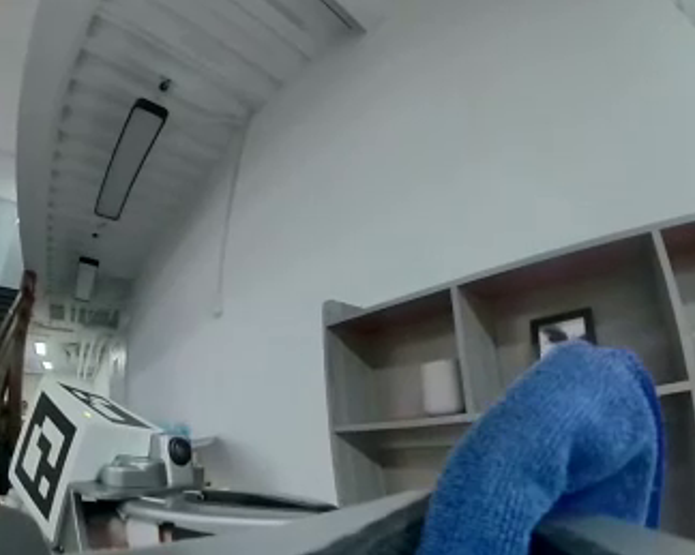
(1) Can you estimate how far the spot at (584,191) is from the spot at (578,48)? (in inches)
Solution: Roughly 18.1 inches.
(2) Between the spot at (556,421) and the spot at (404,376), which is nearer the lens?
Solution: The spot at (556,421).
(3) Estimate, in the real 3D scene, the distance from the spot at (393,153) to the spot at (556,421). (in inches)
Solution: Roughly 40.1 inches.
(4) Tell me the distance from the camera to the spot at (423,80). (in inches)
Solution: Roughly 39.8 inches.
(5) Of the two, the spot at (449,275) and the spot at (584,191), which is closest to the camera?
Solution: The spot at (584,191).
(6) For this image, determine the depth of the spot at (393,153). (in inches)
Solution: Roughly 39.0 inches.
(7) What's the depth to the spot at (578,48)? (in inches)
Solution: Roughly 24.8 inches.
